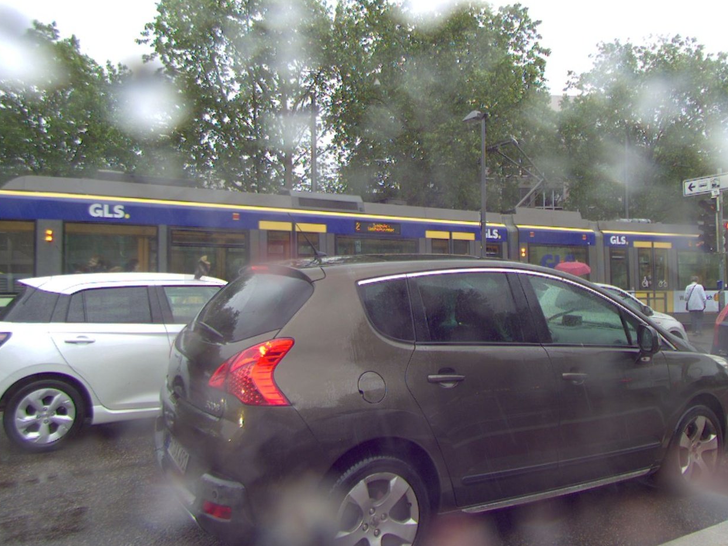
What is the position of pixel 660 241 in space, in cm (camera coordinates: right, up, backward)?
(928, 95, -1776)

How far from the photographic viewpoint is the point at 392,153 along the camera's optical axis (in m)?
35.9

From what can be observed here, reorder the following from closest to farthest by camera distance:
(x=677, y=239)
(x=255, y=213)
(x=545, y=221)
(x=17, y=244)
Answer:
(x=17, y=244)
(x=255, y=213)
(x=545, y=221)
(x=677, y=239)

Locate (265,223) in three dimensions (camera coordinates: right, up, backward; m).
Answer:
(-2.06, 1.00, -12.16)

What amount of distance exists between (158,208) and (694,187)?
563 inches

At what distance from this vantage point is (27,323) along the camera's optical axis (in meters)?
4.98

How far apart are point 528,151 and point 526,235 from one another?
29606mm

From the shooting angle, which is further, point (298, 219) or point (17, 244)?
point (298, 219)

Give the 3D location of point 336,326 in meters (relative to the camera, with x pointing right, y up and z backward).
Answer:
(-0.13, -0.25, -2.75)

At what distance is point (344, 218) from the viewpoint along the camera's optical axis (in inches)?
514

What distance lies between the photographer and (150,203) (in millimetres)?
11081

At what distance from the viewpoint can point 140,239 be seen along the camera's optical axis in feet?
36.0

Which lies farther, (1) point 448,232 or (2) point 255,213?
(1) point 448,232

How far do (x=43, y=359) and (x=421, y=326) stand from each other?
3.60m

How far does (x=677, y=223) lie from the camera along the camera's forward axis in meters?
18.4

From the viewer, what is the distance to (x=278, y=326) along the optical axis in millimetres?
2684

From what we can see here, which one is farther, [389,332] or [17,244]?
[17,244]

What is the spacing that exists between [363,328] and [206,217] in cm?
939

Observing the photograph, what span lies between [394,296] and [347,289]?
0.27 m

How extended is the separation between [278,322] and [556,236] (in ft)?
48.8

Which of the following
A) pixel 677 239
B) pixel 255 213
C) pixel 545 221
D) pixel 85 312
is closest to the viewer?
pixel 85 312

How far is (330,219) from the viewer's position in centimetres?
1296

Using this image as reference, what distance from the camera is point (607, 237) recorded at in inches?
674
